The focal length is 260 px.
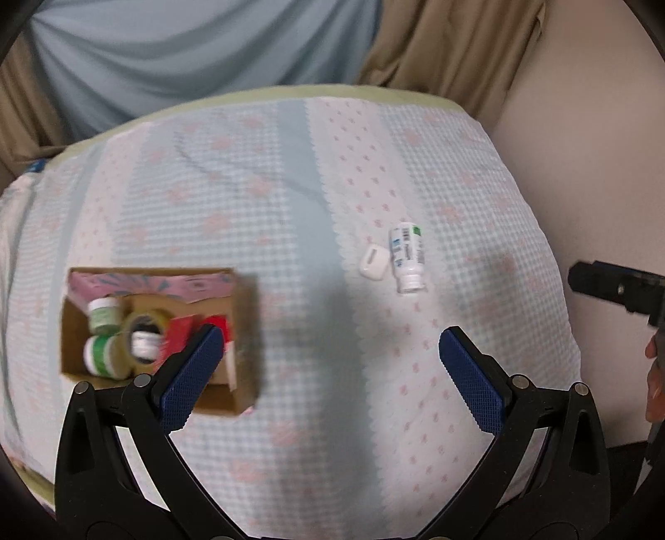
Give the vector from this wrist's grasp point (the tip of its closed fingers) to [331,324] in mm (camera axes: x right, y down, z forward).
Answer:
(0, 64, 230)

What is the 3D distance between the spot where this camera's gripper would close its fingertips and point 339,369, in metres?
0.240

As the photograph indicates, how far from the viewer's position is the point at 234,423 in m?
0.284

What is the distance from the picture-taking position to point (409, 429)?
0.978 feet

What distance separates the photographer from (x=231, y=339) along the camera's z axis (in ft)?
0.821

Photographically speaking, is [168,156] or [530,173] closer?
[168,156]

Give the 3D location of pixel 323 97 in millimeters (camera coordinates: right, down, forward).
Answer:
(-22, -389, 548)

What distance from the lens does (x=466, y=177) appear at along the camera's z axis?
497 mm

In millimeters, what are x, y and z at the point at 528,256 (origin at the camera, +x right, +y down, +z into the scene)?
(419, 0, 433)

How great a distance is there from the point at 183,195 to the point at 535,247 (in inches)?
29.43

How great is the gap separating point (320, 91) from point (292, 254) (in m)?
0.460

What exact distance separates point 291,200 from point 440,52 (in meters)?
0.626

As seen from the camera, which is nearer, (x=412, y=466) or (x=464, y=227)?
(x=412, y=466)

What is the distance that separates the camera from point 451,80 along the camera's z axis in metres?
0.617

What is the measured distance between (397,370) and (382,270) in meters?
0.154

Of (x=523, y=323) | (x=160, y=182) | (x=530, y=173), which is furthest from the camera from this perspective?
(x=530, y=173)

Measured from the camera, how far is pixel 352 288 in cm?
38.4

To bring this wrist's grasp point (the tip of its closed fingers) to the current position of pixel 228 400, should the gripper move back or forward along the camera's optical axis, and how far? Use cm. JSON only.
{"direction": "forward", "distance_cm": 12.0}

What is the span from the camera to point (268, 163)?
18.10 inches

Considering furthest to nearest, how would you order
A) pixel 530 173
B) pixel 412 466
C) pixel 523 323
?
pixel 530 173, pixel 523 323, pixel 412 466

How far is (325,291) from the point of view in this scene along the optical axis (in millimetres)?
378

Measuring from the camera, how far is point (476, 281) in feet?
1.316

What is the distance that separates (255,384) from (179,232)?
280 millimetres

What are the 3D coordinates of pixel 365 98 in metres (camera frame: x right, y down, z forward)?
(0.084, -0.404, 0.568)

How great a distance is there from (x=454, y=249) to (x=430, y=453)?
34.8cm

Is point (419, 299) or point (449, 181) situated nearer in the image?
point (419, 299)

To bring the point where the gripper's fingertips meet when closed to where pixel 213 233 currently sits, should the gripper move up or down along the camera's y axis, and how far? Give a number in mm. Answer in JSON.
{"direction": "up", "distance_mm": 72}
